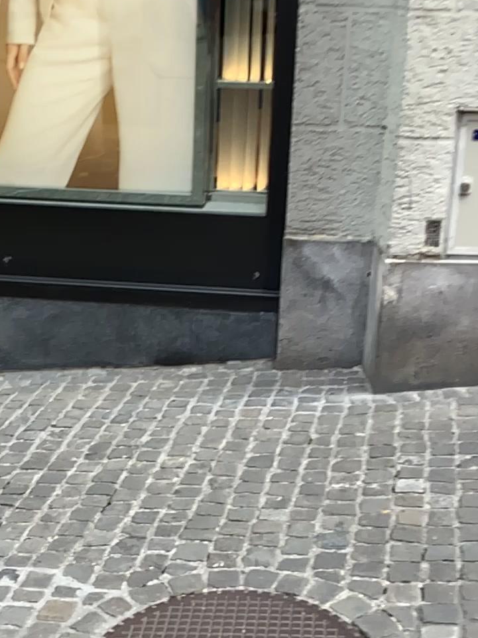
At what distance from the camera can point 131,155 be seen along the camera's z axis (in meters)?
4.58

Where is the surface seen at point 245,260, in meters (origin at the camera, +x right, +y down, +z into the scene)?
(0.03, -0.25, 4.55)

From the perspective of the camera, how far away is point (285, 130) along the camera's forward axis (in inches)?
172

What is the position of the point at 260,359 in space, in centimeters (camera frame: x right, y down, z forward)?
(9, 18, 462)

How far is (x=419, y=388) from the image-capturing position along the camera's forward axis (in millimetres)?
4225

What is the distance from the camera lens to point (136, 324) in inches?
183

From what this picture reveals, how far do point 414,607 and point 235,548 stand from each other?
0.60m

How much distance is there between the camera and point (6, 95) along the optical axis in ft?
14.9

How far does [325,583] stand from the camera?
2.90 metres

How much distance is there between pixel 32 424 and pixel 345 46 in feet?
6.30

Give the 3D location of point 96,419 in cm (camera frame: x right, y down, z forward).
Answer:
(-57, 40, 416)

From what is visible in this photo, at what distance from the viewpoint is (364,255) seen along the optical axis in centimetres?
436

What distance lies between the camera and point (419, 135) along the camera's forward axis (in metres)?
3.93

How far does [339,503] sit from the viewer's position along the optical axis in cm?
332
